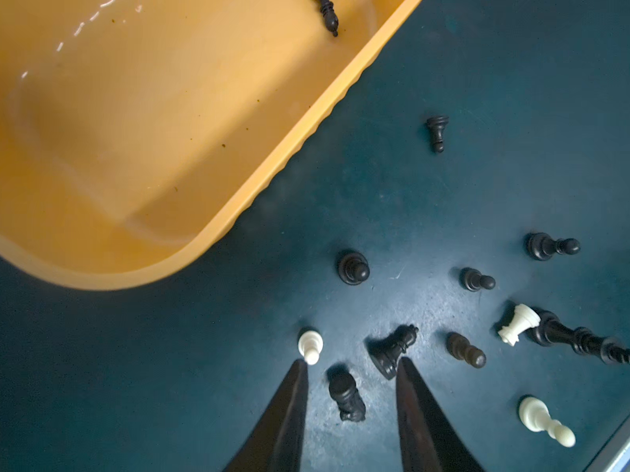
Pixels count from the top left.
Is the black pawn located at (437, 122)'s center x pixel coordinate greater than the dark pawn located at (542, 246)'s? no
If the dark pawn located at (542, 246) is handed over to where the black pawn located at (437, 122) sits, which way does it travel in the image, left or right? left
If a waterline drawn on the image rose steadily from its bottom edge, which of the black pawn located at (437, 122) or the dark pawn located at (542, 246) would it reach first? the dark pawn
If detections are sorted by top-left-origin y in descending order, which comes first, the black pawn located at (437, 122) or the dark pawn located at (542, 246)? the dark pawn
